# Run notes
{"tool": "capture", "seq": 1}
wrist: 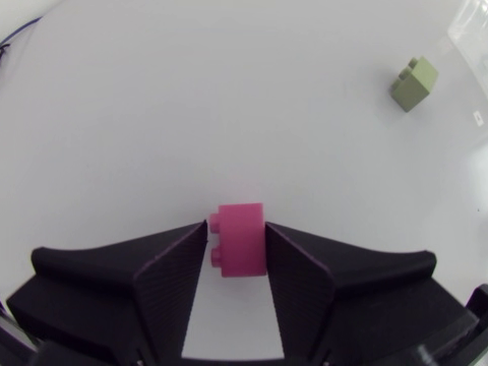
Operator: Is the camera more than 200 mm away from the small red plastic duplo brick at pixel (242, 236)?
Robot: No
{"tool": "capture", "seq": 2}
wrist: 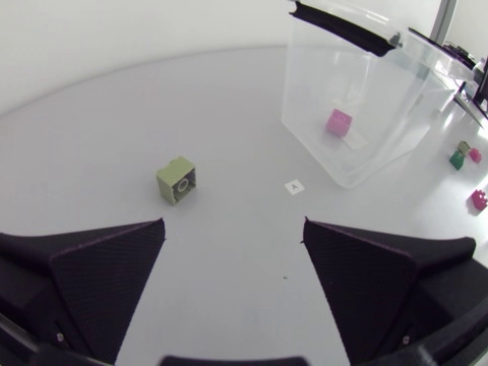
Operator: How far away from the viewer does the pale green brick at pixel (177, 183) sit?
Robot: 196 mm
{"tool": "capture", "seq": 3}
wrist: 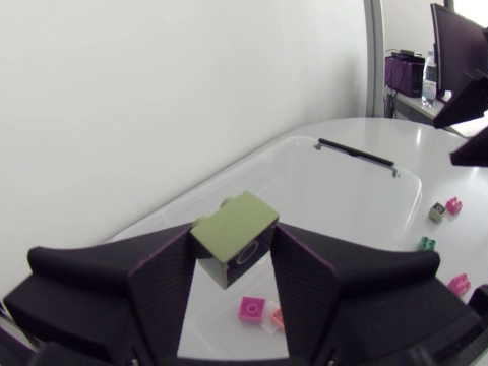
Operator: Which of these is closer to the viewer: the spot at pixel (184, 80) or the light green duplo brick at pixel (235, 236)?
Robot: The light green duplo brick at pixel (235, 236)
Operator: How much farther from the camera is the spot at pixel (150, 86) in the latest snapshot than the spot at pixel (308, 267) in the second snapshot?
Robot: 216 mm
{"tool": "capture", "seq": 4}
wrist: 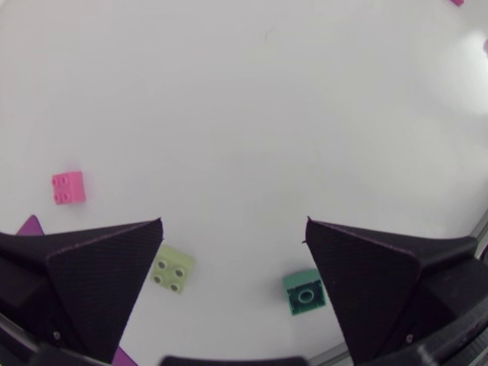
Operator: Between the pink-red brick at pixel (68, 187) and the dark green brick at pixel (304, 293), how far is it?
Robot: 239 mm
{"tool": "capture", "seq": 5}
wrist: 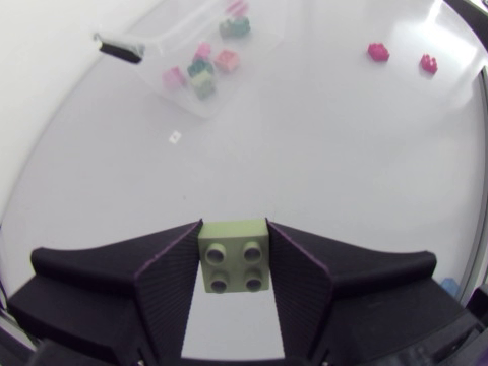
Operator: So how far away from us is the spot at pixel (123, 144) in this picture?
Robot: 348 mm
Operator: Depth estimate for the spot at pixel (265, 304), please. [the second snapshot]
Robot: 163 mm
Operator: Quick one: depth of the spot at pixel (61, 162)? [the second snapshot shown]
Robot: 216 mm
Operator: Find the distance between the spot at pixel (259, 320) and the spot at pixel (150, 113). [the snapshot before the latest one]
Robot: 223 mm
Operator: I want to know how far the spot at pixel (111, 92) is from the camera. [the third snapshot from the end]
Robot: 351 mm
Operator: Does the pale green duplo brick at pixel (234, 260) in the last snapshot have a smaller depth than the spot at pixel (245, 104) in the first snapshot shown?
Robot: Yes
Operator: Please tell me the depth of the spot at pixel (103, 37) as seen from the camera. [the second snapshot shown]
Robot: 304 mm
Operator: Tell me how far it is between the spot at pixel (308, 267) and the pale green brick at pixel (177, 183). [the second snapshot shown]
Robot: 136 mm
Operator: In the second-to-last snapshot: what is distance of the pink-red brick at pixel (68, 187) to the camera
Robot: 177 mm
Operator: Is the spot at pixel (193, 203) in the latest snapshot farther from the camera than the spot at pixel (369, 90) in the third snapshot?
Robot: No
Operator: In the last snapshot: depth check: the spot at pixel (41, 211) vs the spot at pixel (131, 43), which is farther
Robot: The spot at pixel (41, 211)
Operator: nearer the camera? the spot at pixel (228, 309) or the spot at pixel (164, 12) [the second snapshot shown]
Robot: The spot at pixel (228, 309)
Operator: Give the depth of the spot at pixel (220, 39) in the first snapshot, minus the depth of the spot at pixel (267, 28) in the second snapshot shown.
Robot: -332 mm
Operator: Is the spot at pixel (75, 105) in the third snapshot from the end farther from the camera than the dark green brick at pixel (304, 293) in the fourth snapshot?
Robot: Yes
